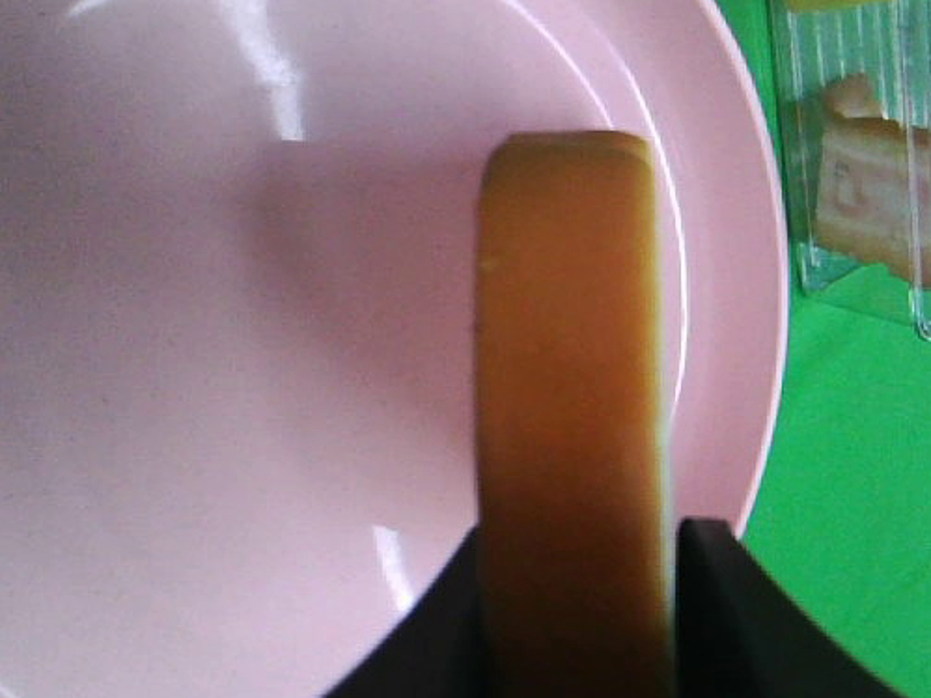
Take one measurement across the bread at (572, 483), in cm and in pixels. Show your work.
Actual span ≈ 1.7 cm
Endpoints: (479, 486), (664, 482)
Span in pixels = √((664 - 479)² + (486 - 482)²) = 185 px
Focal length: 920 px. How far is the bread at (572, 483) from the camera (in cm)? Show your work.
Depth = focal length × actual span / span in pixels = 920 × 1.7 / 185 = 8.5 cm
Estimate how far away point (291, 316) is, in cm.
17.9
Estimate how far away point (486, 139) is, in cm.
20.0
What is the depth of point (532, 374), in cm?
8.5
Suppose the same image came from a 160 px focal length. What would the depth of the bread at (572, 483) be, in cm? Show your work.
Depth = focal length × actual span / span in pixels = 160 × 1.7 / 185 = 1.5 cm
